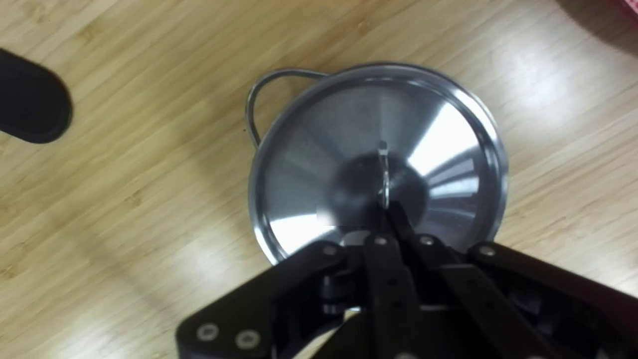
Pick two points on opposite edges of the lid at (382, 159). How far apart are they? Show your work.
Actual size: about 11.4 cm
Edges: (251, 168), (504, 152)
Size in the image = sqrt((504 - 251)^2 + (168 - 152)^2) = 254 px
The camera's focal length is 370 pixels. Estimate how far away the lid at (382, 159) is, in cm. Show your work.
Distance = focal length * actual size / size in the image = 370 * 11.4 / 254 = 16.6 cm
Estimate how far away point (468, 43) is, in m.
0.207
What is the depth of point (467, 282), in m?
0.097
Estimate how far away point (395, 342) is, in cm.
7.4
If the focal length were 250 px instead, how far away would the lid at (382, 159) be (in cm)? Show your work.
Distance = focal length * actual size / size in the image = 250 * 11.4 / 254 = 11.2 cm
